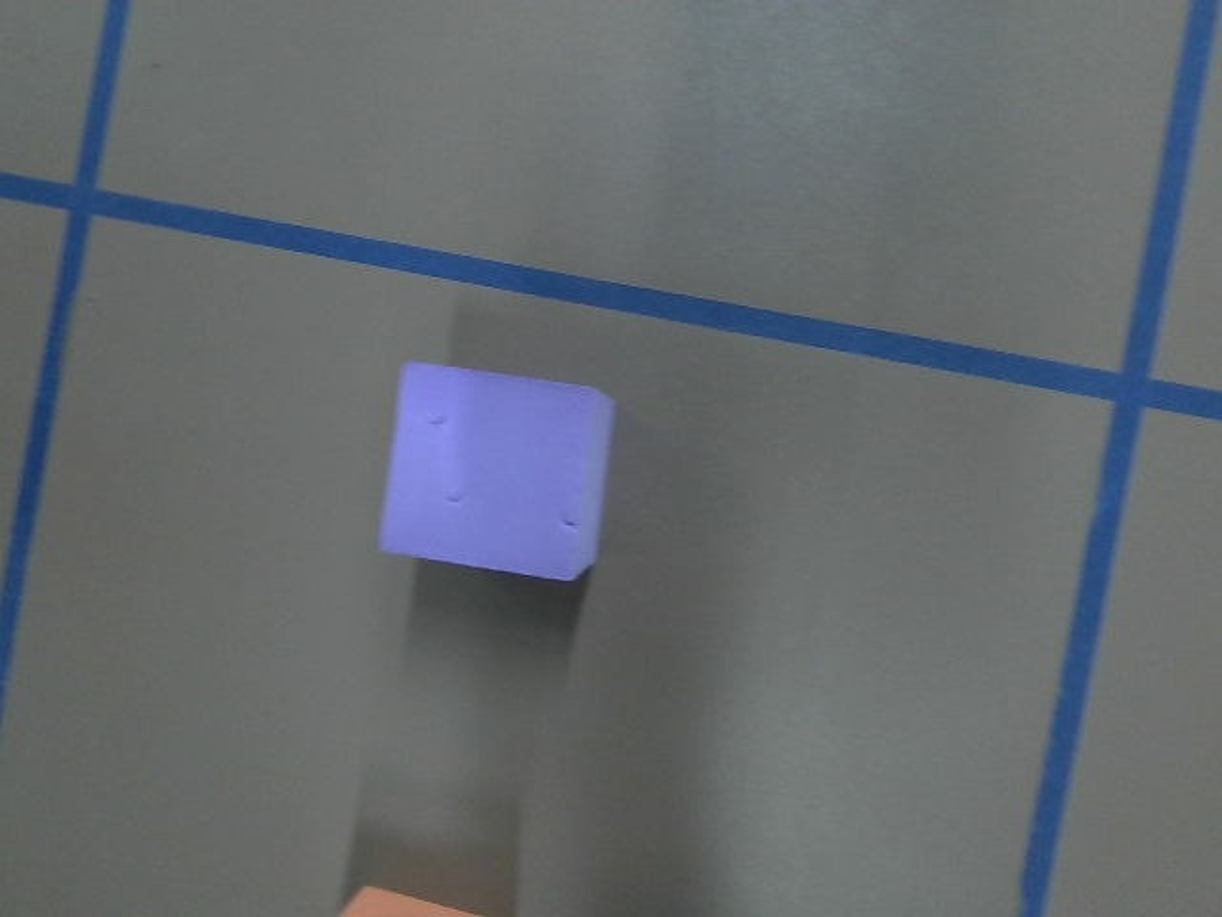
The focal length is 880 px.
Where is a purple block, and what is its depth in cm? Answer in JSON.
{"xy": [499, 457], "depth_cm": 27.2}
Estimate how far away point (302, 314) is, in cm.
34.3
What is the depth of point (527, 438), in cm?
27.2
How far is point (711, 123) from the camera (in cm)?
32.7
